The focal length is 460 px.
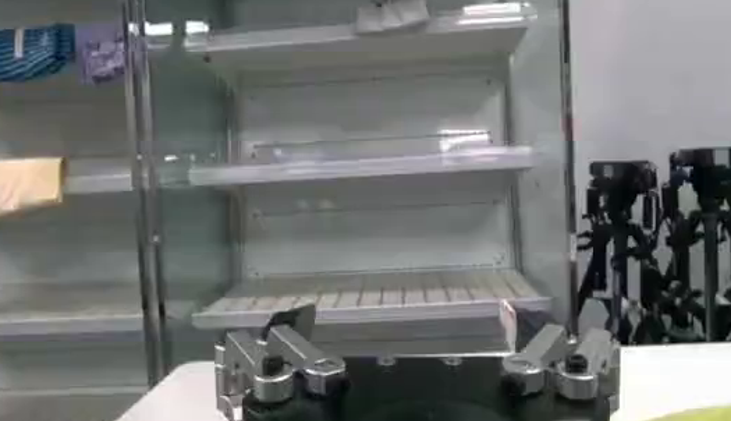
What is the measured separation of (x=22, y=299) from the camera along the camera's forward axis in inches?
55.78

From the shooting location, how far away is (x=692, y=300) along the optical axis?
120.0 centimetres

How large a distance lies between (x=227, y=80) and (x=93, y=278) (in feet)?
2.689

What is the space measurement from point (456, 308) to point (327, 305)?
325 millimetres

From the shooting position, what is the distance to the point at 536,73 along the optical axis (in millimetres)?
1157

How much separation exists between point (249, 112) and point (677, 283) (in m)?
1.386

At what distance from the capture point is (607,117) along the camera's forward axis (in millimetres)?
1637

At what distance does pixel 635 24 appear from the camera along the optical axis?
5.288 feet

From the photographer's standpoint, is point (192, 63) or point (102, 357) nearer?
point (192, 63)

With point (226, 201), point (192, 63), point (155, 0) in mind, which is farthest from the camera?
point (226, 201)

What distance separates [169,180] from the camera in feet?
3.752

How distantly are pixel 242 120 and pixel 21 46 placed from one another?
0.601 m

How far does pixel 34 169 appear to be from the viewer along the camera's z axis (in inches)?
47.39

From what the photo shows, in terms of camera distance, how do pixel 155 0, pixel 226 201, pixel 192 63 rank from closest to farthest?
pixel 155 0 < pixel 192 63 < pixel 226 201

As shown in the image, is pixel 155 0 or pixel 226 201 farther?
pixel 226 201

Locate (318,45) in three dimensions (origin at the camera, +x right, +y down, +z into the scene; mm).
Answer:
(-120, -422, 1171)

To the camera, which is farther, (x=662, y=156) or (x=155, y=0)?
(x=662, y=156)

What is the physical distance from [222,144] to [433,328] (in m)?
0.897

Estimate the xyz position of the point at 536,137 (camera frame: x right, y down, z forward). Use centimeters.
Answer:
(45.0, -19.2, 118.5)

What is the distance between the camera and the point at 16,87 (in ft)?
5.162

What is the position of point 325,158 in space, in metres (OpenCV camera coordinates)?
(-0.132, -0.173, 1.526)

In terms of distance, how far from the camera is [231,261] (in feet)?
4.935

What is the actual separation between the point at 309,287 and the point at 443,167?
1.787ft
